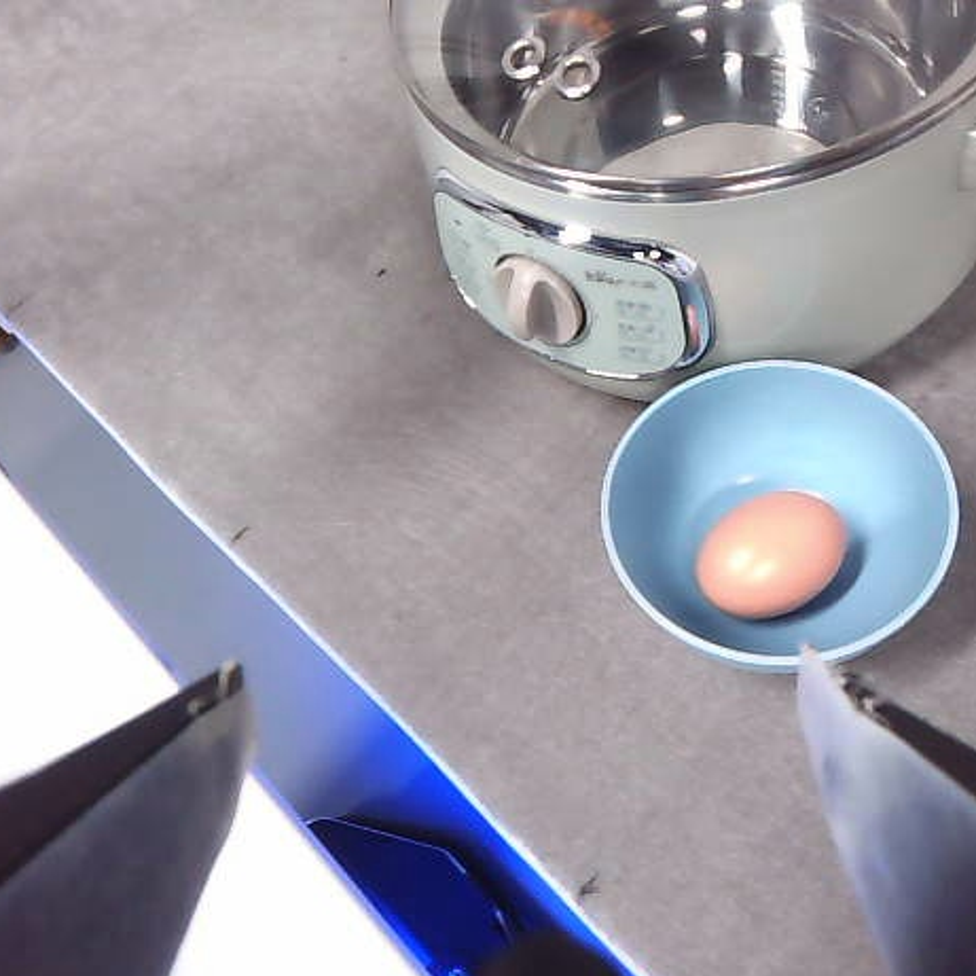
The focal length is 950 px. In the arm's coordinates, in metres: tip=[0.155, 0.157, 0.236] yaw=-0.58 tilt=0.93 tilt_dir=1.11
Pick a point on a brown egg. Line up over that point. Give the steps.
Brown egg: at (773, 555)
Going straight down, the gripper lands at: (626, 926)
Offset right in the picture ≈ 0.060 m
Offset up in the picture ≈ 0.115 m
Picture right, in the arm's axes = (cos(yaw), sin(yaw)) = (cos(-0.58), sin(-0.58)) = (0.836, -0.548)
Picture up, in the arm's axes = (-sin(yaw), cos(yaw)) = (0.548, 0.836)
Move = offset right · picture right + offset up · picture up = 0.060 · (0.836, -0.548) + 0.115 · (0.548, 0.836) = (0.113, 0.063) m
New position = tip + move = (0.155, 0.157) + (0.113, 0.063) = (0.268, 0.220) m
Length of the move = √(0.113² + 0.063²) = 0.129 m
Lined up to begin with (within 0.02 m)? 0.129 ≥ 0.02, so no
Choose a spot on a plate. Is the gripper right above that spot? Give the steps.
Plate: at (687, 456)
Going straight down, the gripper lands at: (626, 926)
Offset right in the picture ≈ 0.033 m
Offset up in the picture ≈ 0.164 m
Picture right, in the arm's axes = (cos(yaw), sin(yaw)) = (cos(-0.58), sin(-0.58)) = (0.836, -0.548)
Picture up, in the arm's axes = (-sin(yaw), cos(yaw)) = (0.548, 0.836)
Move = offset right · picture right + offset up · picture up = 0.033 · (0.836, -0.548) + 0.164 · (0.548, 0.836) = (0.117, 0.119) m
New position = tip + move = (0.155, 0.157) + (0.117, 0.119) = (0.272, 0.276) m
Length of the move = √(0.117² + 0.119²) = 0.167 m
Lined up (within 0.02 m)? 0.167 ≥ 0.02, so no
